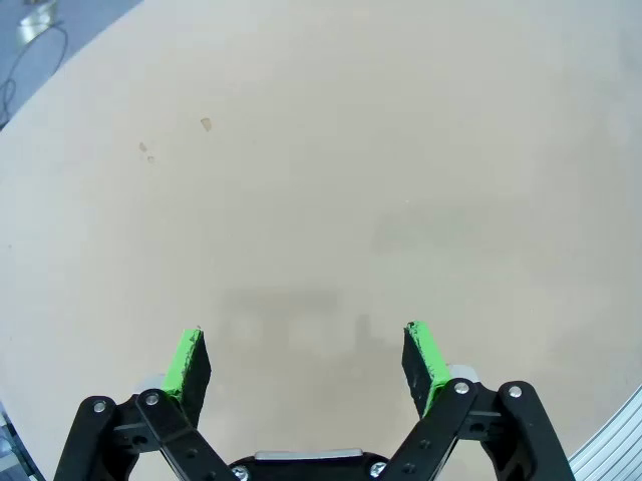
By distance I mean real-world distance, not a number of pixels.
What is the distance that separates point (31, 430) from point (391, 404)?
36.9 centimetres

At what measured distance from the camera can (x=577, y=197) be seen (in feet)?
0.79

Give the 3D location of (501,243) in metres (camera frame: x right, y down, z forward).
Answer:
(0.132, -0.002, 0.243)

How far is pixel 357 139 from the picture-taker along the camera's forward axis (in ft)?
0.84

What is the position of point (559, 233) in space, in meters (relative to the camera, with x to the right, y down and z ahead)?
(0.185, -0.009, 0.239)

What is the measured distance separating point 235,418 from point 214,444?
0.03m

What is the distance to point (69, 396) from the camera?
0.26 metres

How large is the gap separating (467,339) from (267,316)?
0.14 meters

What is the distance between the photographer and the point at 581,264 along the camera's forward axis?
9.30 inches

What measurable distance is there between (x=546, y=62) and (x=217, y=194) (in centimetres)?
30.6

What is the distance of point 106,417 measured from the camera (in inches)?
3.22

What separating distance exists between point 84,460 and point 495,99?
1.054 feet

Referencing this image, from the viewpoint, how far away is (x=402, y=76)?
0.849ft

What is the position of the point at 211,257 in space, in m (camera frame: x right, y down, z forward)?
(-0.080, 0.009, 0.259)

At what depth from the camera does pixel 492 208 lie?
0.805 ft

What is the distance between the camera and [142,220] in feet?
0.87

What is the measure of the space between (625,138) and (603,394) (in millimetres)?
232

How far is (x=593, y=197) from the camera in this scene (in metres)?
0.24
